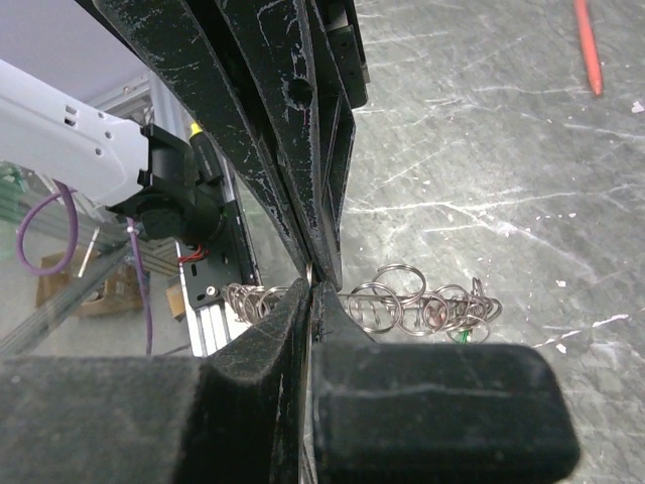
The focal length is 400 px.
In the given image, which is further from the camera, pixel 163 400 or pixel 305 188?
pixel 305 188

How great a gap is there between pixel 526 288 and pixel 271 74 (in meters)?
0.346

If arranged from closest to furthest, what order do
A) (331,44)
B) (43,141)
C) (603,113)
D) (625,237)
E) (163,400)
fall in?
(163,400) < (331,44) < (43,141) < (625,237) < (603,113)

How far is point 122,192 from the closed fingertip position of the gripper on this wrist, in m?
0.261

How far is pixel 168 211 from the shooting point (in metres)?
0.375

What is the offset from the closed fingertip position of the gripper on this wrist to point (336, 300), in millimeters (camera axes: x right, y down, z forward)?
(5, 2, -30)

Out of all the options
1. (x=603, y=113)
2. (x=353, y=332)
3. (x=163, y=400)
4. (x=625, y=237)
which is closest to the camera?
(x=163, y=400)

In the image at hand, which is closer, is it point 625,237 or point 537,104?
point 625,237

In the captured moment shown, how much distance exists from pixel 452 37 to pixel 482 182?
0.657 feet

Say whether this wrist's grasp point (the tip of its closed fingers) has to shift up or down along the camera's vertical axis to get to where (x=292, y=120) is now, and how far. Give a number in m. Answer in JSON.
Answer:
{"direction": "up", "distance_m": 0.054}

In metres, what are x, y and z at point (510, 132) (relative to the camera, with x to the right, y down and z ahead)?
(0.196, -0.116, 0.428)

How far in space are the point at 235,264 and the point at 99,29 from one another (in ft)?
1.272

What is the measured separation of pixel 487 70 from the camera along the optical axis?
1.507ft

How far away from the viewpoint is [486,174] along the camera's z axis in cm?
42.1

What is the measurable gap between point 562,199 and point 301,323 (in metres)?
0.379

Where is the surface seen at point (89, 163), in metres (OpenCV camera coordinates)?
(-0.186, -0.058, 0.304)

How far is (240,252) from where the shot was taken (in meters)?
0.463

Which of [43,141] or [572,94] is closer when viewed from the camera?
[43,141]

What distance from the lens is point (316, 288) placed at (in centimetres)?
13.5

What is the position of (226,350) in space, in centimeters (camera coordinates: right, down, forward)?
(-2.2, 2.4, 8.4)

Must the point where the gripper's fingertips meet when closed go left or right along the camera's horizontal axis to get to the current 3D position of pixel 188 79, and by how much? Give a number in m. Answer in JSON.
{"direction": "left", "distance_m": 0.037}

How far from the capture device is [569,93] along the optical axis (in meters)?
0.425

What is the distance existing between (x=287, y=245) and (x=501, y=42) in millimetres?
451

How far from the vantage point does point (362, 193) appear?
450mm

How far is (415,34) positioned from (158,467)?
0.562 meters

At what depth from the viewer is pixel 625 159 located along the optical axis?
38.9 centimetres

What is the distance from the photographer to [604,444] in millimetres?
323
